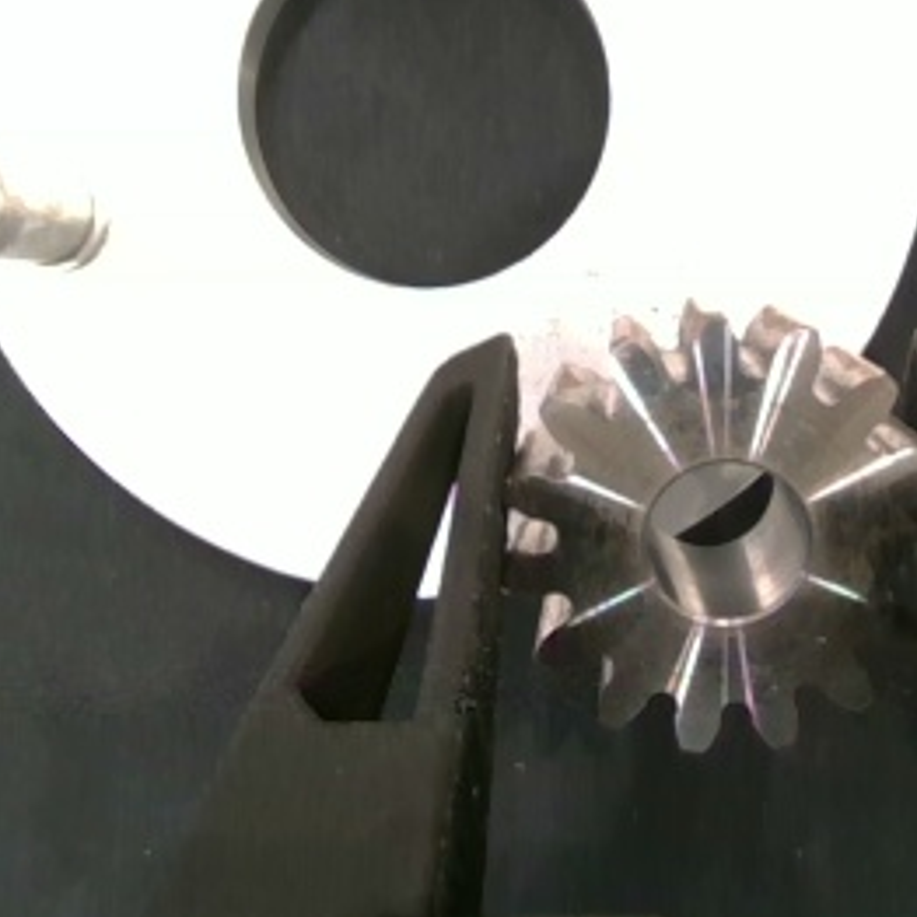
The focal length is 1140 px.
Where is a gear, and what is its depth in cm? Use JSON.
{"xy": [722, 596], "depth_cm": 10.5}
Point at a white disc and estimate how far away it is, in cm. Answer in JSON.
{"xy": [225, 358], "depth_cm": 15.9}
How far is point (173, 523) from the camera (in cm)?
16.9
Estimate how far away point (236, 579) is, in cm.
17.0
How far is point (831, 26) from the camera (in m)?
0.152
